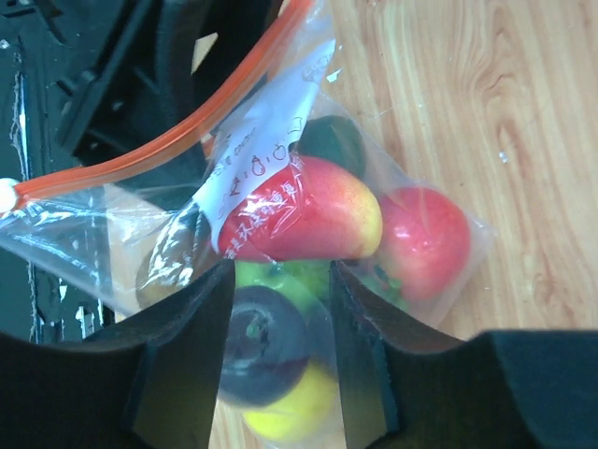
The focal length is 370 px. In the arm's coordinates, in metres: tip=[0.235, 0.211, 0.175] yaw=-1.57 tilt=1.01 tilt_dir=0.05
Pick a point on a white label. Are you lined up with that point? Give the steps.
White label: pixel (254, 137)
Where the gripper would land if lowered straight down: (290, 270)
Error right in the picture: about -0.016 m
Error up in the picture: about 0.064 m
Picture right, in the arm's axes = (cos(yaw), sin(yaw)) = (cos(-1.57), sin(-1.57)) = (0.001, -1.000)
Picture up, in the arm's axes = (-sin(yaw), cos(yaw)) = (1.000, 0.001)
Move = error right * picture right + error up * picture up = -0.016 * (0.001, -1.000) + 0.064 * (1.000, 0.001) = (0.064, 0.016) m
Goal = tip + move = (0.235, 0.211) + (0.064, 0.016) = (0.299, 0.227) m
Distance to move = sqrt(0.064^2 + 0.016^2) = 0.066 m
Lined up (within 0.02 m)? 0.066 >= 0.02, so no
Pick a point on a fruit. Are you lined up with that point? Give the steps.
Fruit: pixel (424, 248)
Where the gripper would land if lowered straight down: (290, 270)
Error right in the picture: about 0.078 m
Error up in the picture: about 0.014 m
Picture right, in the arm's axes = (cos(yaw), sin(yaw)) = (cos(-1.57), sin(-1.57)) = (0.001, -1.000)
Picture up, in the arm's axes = (-sin(yaw), cos(yaw)) = (1.000, 0.001)
Move = error right * picture right + error up * picture up = 0.078 * (0.001, -1.000) + 0.014 * (1.000, 0.001) = (0.014, -0.078) m
Goal = tip + move = (0.235, 0.211) + (0.014, -0.078) = (0.249, 0.133) m
Distance to move = sqrt(0.014^2 + (-0.078)^2) = 0.079 m
Lined up (within 0.02 m)? 0.079 >= 0.02, so no
